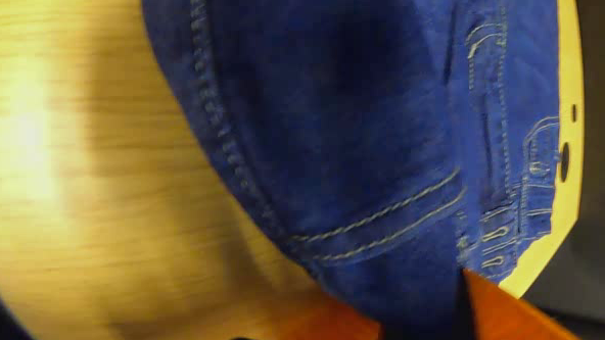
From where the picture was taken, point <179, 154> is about 4 inches away.
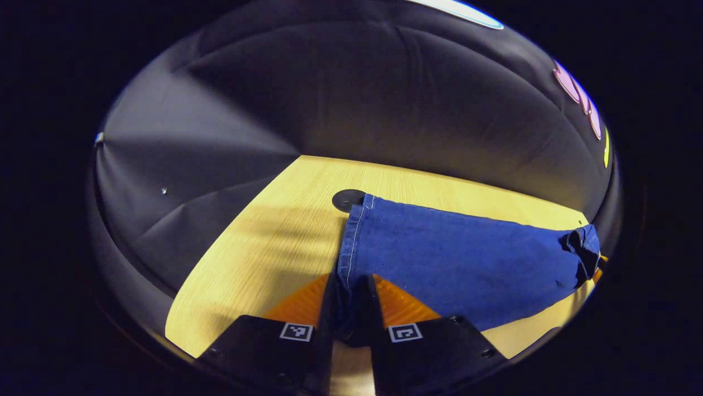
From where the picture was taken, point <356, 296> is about 5 inches away.
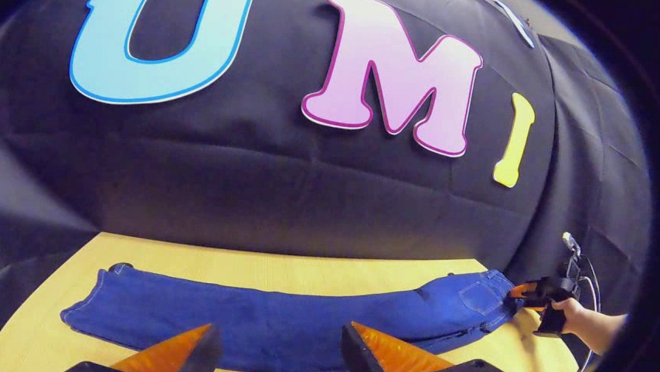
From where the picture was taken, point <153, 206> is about 15 inches away.
